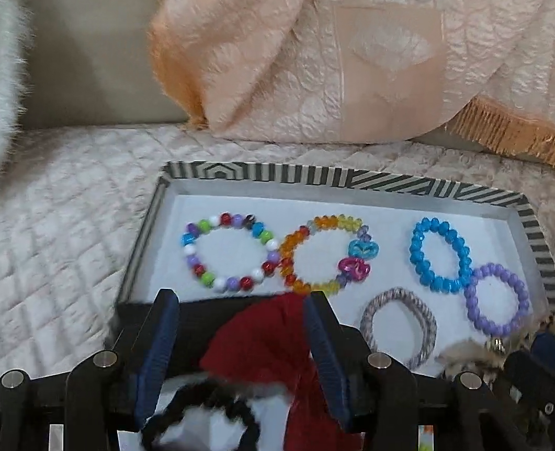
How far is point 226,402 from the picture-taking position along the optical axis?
16.6cm

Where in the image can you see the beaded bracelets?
[228, 255]

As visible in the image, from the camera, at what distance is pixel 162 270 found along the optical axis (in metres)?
0.225

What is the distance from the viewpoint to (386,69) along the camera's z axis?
0.260 m

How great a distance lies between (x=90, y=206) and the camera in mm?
268

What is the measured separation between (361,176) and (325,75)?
109 millimetres

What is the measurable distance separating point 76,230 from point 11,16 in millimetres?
244

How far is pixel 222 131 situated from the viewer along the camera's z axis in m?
0.325

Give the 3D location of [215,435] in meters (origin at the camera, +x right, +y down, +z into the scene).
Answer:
(-0.033, 0.125, 0.160)

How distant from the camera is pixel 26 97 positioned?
31.8cm

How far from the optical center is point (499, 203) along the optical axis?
254 mm

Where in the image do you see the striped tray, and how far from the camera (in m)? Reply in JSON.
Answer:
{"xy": [348, 181], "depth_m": 0.252}

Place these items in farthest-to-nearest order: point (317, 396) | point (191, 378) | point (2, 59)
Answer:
1. point (2, 59)
2. point (191, 378)
3. point (317, 396)

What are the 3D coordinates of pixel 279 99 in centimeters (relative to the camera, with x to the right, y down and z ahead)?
(0.4, -12.4, 30.2)

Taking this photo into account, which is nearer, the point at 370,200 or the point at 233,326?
the point at 233,326

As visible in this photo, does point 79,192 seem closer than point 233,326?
No

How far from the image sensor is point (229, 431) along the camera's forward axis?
0.533ft

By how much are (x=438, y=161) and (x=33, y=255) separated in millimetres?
420

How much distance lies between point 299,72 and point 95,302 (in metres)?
0.269
